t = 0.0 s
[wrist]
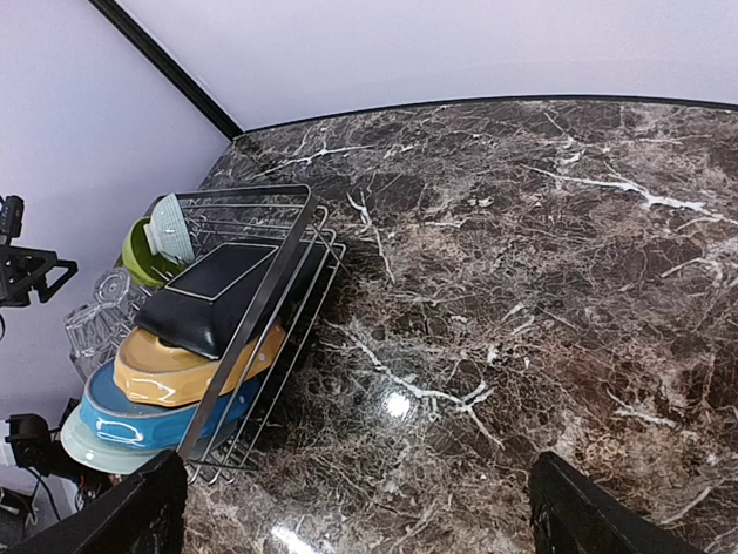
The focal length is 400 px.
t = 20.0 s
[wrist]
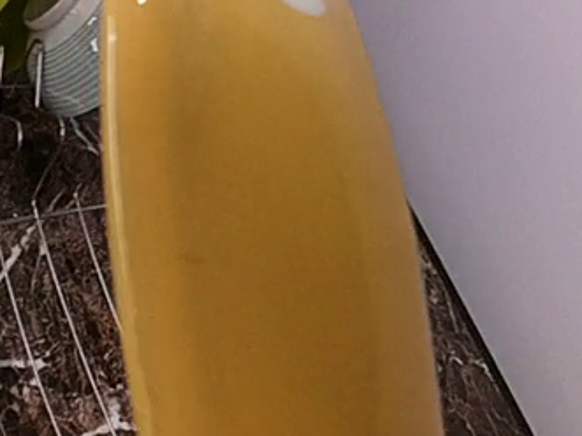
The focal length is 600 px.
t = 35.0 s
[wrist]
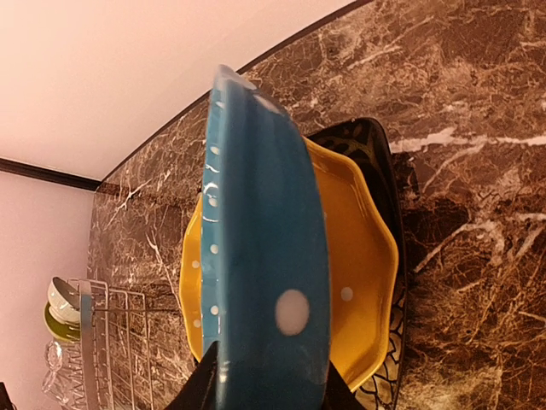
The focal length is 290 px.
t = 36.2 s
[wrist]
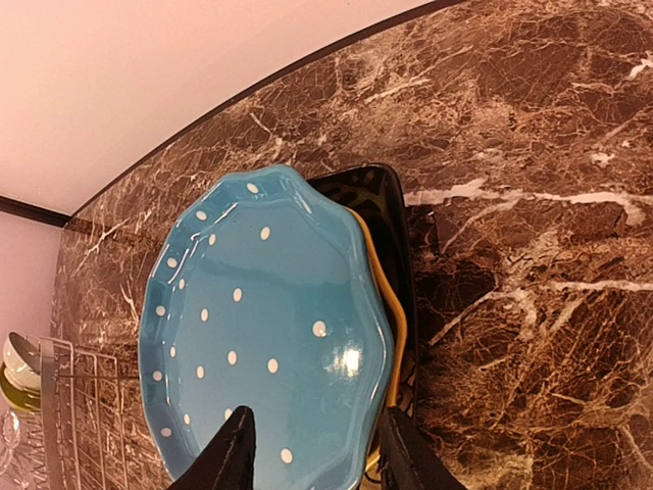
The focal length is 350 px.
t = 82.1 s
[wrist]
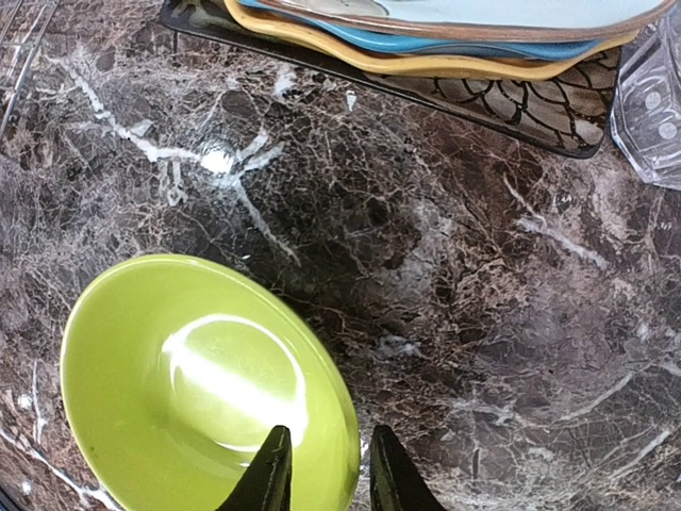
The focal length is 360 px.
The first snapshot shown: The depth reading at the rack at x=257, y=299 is thirty-three centimetres.
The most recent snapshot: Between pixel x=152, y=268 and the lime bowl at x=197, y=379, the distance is six centimetres.
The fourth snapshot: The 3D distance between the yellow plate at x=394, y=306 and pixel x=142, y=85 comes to thirty-six centimetres.
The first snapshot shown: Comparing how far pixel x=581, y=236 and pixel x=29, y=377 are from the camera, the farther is pixel x=29, y=377.
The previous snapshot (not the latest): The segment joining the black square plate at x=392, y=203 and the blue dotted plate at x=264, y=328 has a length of nine centimetres.
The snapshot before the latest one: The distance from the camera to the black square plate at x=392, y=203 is seventeen centimetres.
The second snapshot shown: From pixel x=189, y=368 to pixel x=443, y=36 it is fifty-six centimetres.
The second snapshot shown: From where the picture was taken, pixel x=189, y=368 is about five centimetres away.
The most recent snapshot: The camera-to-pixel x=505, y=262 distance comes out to thirteen centimetres.
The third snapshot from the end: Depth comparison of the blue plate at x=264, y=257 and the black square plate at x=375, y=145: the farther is the black square plate.
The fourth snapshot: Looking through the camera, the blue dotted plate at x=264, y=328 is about seventeen centimetres away.
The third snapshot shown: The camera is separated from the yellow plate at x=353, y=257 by fifteen centimetres.
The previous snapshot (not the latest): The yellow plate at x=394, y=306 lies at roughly thirteen centimetres from the camera.
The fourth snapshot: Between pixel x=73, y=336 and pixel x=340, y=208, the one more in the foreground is pixel x=340, y=208.
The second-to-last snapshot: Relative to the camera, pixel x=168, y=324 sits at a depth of twenty-three centimetres.
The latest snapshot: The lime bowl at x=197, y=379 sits fourteen centimetres from the camera.
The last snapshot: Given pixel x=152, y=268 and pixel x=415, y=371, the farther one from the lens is pixel x=415, y=371.
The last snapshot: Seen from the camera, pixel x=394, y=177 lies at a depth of fourteen centimetres.
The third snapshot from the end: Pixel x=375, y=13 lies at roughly twenty centimetres from the camera.
